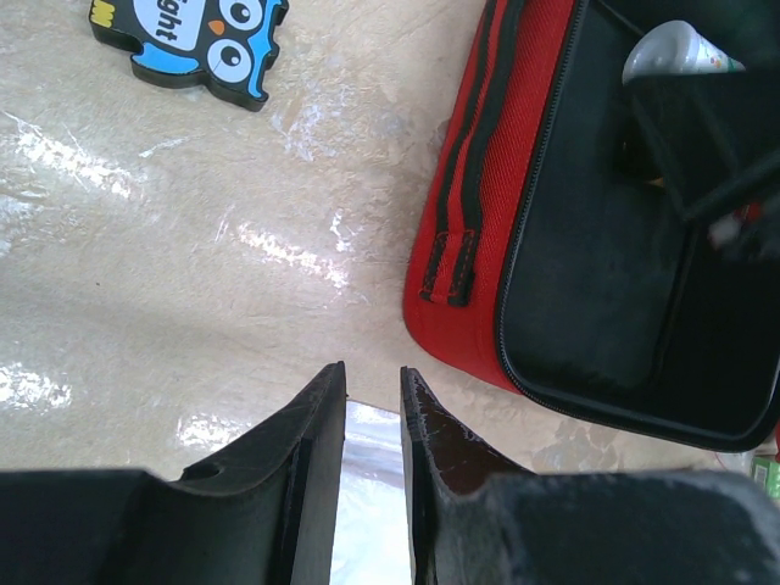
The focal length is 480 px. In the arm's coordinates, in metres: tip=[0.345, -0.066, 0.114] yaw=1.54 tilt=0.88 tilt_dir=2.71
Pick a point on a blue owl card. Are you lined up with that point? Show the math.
Blue owl card: at (212, 43)
Where the gripper would land, going straight down: (295, 335)
Error right in the image ≈ -0.039 m
Error up in the image ≈ 0.127 m
Image right, in the arm's axes = (cos(yaw), sin(yaw)) = (cos(1.54), sin(1.54)) = (0.031, 1.000)
Image up, in the arm's axes = (-sin(yaw), cos(yaw)) = (-1.000, 0.031)
Move = error right × image right + error up × image up = -0.039 × (0.031, 1.000) + 0.127 × (-1.000, 0.031) = (-0.128, -0.035) m
New position = tip + move = (0.345, -0.066) + (-0.128, -0.035) = (0.217, -0.101) m
Length of the move = √((-0.128)² + (-0.035)²) = 0.133 m
Lined up (within 0.02 m)? 0.133 ≥ 0.02, so no
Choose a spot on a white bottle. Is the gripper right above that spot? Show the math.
White bottle: at (673, 49)
Where the gripper would land, going straight down: (295, 335)
Error right in the image ≈ 0.213 m
Error up in the image ≈ 0.164 m
Image right, in the arm's axes = (cos(yaw), sin(yaw)) = (cos(1.54), sin(1.54)) = (0.031, 1.000)
Image up, in the arm's axes = (-sin(yaw), cos(yaw)) = (-1.000, 0.031)
Move = error right × image right + error up × image up = 0.213 × (0.031, 1.000) + 0.164 × (-1.000, 0.031) = (-0.157, 0.218) m
New position = tip + move = (0.345, -0.066) + (-0.157, 0.218) = (0.188, 0.152) m
Length of the move = √((-0.157)² + 0.218²) = 0.269 m
Lined up (within 0.02 m)? 0.269 ≥ 0.02, so no
